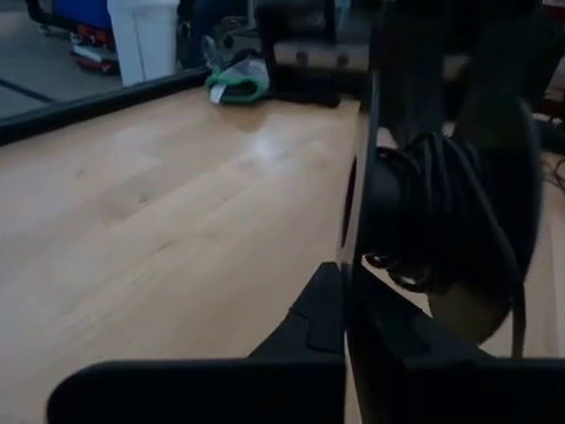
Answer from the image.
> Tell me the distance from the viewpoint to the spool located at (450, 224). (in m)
around 0.103 m
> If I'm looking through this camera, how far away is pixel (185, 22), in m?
around 2.707 m
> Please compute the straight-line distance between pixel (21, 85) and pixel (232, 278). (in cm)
around 305.2 cm
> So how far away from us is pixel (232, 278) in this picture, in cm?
around 25.4 cm
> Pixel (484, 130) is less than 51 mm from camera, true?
no
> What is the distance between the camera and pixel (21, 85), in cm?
around 264.2 cm
